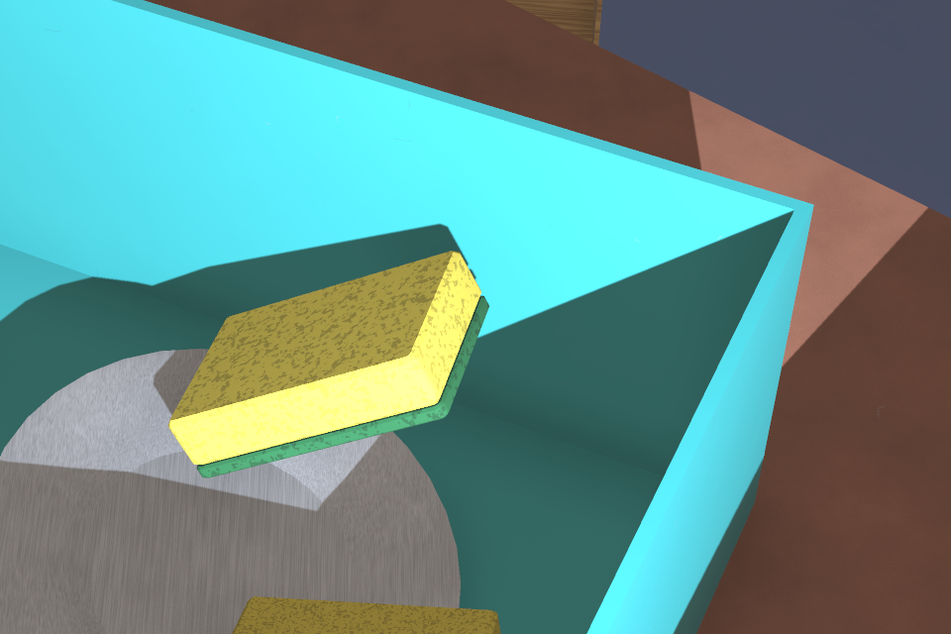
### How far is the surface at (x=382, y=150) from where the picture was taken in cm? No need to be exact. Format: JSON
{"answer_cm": 78}

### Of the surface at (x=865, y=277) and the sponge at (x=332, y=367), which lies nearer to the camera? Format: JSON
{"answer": "sponge at (x=332, y=367)"}

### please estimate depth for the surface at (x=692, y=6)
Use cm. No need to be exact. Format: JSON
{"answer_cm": 247}

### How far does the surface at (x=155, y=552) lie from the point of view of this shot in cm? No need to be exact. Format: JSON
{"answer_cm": 77}

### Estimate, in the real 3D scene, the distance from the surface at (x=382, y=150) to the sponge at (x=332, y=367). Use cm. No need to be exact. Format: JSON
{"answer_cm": 10}

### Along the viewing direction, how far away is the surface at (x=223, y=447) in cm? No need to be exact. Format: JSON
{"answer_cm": 75}

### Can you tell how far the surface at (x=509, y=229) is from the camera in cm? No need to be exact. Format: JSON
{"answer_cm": 78}

